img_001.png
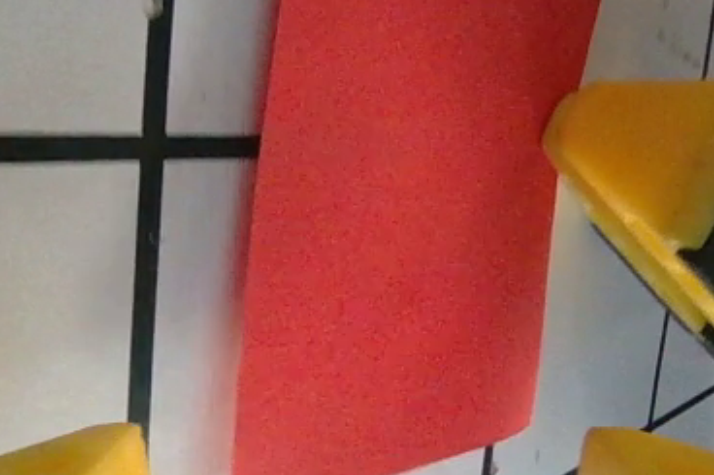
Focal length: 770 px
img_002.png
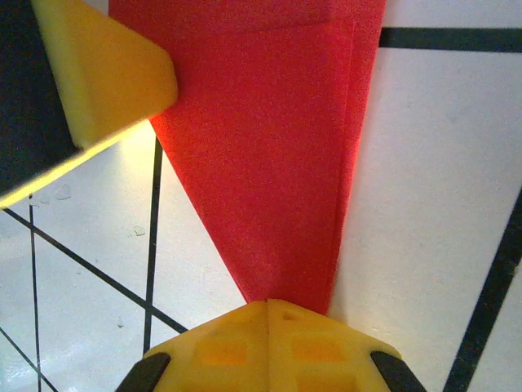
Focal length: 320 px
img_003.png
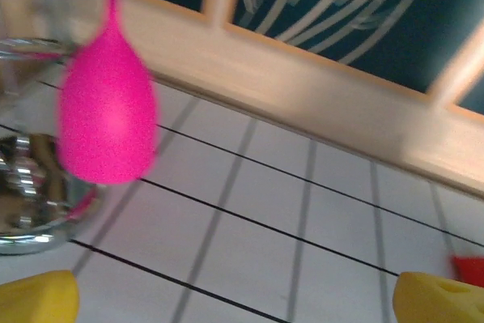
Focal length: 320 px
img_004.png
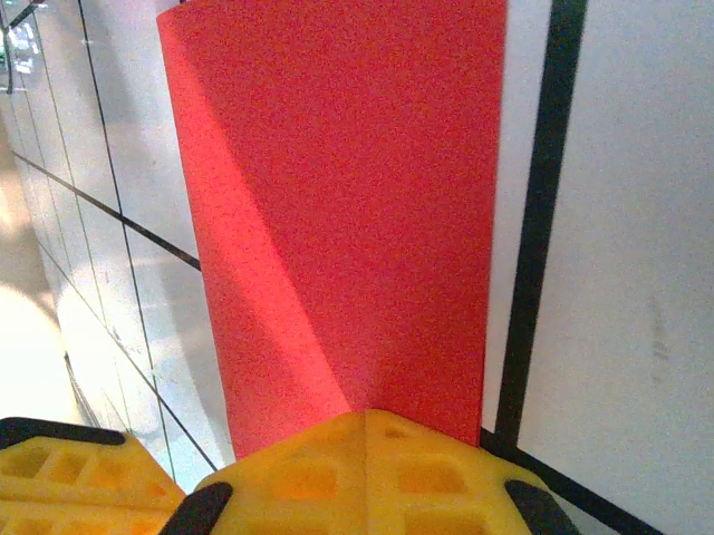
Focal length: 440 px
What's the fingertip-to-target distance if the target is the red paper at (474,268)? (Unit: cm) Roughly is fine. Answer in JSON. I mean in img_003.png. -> {"estimate_cm": 41}
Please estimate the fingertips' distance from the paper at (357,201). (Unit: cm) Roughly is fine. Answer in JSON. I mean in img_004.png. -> {"estimate_cm": 5}
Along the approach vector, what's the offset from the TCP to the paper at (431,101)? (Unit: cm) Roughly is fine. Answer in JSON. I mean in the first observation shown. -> {"estimate_cm": 8}
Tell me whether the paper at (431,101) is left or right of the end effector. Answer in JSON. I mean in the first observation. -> {"estimate": "right"}
